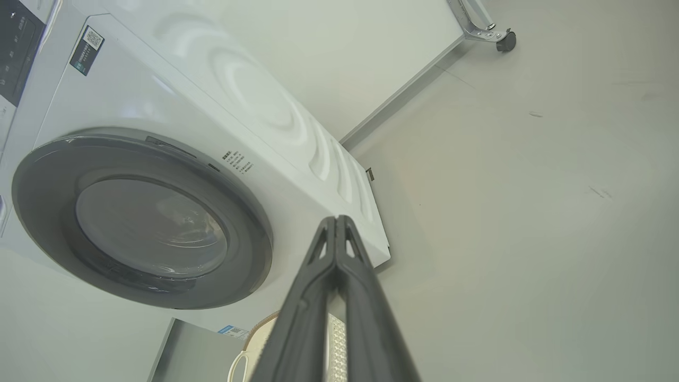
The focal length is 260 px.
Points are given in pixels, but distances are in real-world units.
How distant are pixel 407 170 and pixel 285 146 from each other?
0.462 m

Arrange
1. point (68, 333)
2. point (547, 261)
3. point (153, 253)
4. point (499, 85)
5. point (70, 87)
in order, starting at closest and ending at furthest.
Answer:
1. point (70, 87)
2. point (547, 261)
3. point (153, 253)
4. point (499, 85)
5. point (68, 333)

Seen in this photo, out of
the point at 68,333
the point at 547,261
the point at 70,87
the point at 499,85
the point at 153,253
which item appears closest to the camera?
the point at 70,87

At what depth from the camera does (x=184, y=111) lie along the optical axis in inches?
15.24

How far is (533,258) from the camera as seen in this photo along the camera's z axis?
1.518 feet

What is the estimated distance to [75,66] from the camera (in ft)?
1.101

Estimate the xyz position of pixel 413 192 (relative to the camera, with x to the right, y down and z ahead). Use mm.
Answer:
(218, 11, 770)

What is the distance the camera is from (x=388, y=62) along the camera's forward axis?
1012mm

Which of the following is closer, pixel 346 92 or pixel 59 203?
pixel 59 203

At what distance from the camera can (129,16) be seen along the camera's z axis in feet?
1.188

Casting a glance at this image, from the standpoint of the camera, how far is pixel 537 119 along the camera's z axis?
2.073ft

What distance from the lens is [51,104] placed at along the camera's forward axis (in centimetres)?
36.1

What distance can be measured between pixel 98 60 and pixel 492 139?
2.643 ft

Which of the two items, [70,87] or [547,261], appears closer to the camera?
[70,87]

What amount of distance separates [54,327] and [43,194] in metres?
1.051

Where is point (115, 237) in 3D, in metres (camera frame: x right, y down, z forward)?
(-0.491, 0.106, 0.567)

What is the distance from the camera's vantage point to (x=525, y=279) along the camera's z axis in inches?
17.75

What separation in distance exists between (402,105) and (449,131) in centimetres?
37.0

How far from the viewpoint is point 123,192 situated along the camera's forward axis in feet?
1.612

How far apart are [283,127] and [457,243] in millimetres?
464

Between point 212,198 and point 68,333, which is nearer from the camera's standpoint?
point 212,198

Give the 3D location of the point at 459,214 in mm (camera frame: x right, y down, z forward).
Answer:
(286, 60, 623)

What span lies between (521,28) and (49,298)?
214.4 centimetres
